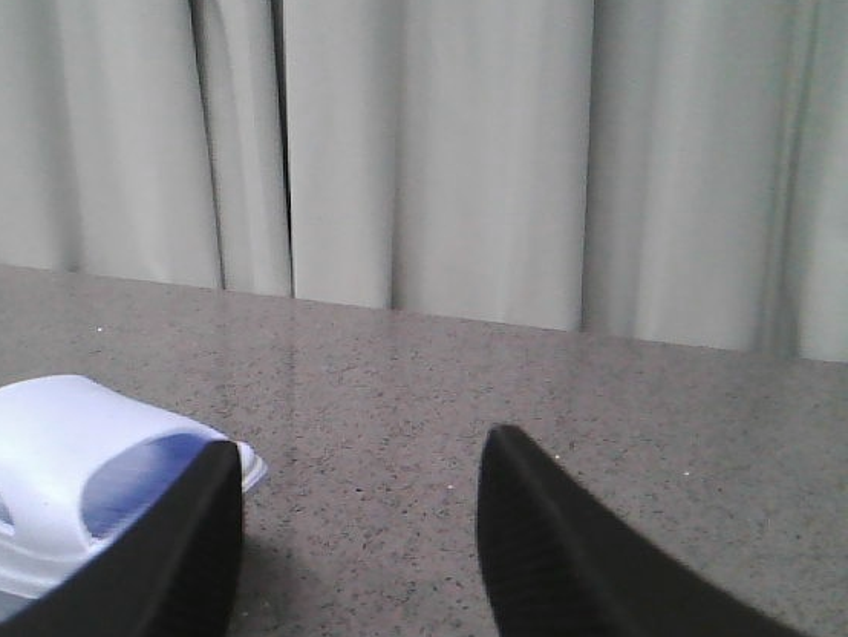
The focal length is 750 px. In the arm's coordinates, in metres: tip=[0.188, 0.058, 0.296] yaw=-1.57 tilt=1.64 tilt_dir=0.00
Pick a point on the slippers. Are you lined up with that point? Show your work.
Slippers: pixel (14, 484)
Where the gripper would land, going straight down: below the picture
Error right in the picture ≈ -0.126 m
Error up in the picture ≈ 0.139 m
Picture right, in the arm's axes = (cos(yaw), sin(yaw)) = (cos(-1.57), sin(-1.57)) = (0.001, -1.000)
Picture up, in the arm's axes = (-sin(yaw), cos(yaw)) = (1.000, 0.001)
Move = error right · picture right + error up · picture up = -0.126 · (0.001, -1.000) + 0.139 · (1.000, 0.001) = (0.139, 0.126) m
Target = tip + move = (0.188, 0.058) + (0.139, 0.126) = (0.327, 0.184) m
Length of the move = √(0.139² + 0.126²) = 0.188 m
Lined up (within 0.02 m)? 0.188 ≥ 0.02, so no
